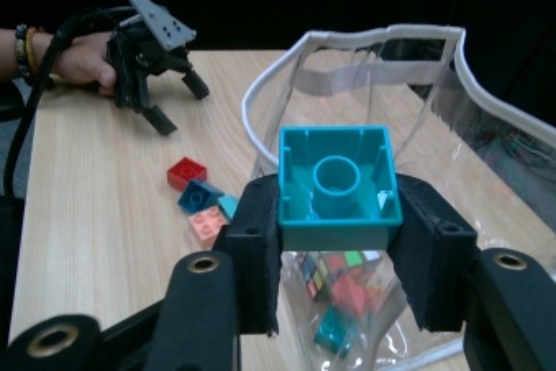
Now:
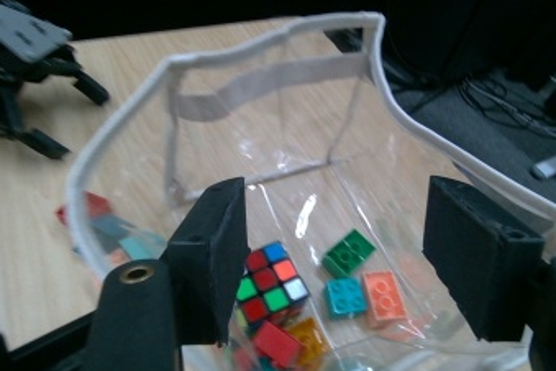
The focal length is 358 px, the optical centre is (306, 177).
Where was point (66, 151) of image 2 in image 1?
[174, 129]
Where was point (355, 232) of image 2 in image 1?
hidden
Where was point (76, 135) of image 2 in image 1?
[179, 119]
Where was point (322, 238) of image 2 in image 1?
hidden
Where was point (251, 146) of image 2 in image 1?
hidden
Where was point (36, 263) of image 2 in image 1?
[146, 210]
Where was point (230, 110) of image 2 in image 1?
[334, 92]
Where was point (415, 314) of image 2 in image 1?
hidden
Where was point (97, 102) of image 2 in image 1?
[198, 97]
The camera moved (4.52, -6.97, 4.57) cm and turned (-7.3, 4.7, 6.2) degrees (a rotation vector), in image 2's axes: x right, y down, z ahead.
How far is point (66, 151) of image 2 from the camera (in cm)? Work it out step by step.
Same point in image 1: (174, 129)
Lens distortion: small
Without the rotation = (174, 129) rotated by (7.3, -4.7, -6.2) degrees = (129, 96)
Disparity in x = 129 - 66 = 63 px
Pixels from centre = 129 - 306 = -177 px
Depth = (focal length * move right - pixels from centre * move ahead) / disparity = (358 * 4.52 - (-177) * 4.57) / 63 = (1618.16 - (-808.89)) / 63 = 2427.05 / 63 = 38.5 cm
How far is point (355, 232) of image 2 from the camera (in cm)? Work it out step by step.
Same point in image 1: hidden, so can't triangulate
Depth ≈ 37.6 cm
